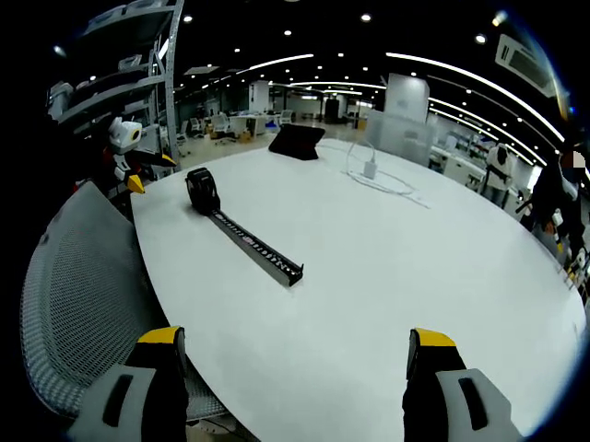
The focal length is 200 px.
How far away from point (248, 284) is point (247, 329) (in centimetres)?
6.1

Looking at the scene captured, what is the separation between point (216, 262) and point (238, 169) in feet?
1.187

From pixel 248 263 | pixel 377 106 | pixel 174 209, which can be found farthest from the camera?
pixel 377 106

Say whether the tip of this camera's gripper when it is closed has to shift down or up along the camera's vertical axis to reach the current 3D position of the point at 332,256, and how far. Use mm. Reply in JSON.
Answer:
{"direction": "up", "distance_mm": 30}

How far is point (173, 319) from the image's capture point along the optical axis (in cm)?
17.8

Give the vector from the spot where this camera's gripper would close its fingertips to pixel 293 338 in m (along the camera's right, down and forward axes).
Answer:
(-0.007, 0.043, 0.051)

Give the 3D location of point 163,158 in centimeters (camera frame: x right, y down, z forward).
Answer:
(-31.7, -18.0, 36.2)

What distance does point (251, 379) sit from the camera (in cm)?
13.9

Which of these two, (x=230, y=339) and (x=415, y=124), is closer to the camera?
(x=230, y=339)

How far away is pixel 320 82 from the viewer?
4.501 m

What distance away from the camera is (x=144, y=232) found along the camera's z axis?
29.6cm

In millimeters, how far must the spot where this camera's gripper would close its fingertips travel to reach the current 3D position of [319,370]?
72

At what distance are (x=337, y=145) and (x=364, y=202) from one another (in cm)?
54.0

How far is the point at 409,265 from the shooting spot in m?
0.257

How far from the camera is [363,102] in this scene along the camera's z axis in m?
4.442

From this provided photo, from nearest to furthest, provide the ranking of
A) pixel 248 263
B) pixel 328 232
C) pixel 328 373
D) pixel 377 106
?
pixel 328 373, pixel 248 263, pixel 328 232, pixel 377 106

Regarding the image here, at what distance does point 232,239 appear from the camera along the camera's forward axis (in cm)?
29.0

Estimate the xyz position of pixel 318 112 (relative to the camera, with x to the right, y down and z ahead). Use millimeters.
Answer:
(638, -3560, 4910)

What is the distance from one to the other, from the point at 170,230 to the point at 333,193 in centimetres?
34.1

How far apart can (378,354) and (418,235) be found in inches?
9.64

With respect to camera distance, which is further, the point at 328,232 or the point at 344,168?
the point at 344,168

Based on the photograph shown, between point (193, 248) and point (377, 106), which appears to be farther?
point (377, 106)

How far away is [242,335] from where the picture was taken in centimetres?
17.5

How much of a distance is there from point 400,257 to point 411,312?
98mm

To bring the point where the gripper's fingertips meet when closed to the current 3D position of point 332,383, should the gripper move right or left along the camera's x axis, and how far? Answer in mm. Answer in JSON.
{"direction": "right", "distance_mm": 29}

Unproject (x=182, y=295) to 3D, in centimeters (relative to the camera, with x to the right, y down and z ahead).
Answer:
(-14.3, 7.6, 20.5)

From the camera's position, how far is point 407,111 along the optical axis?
124.66 inches
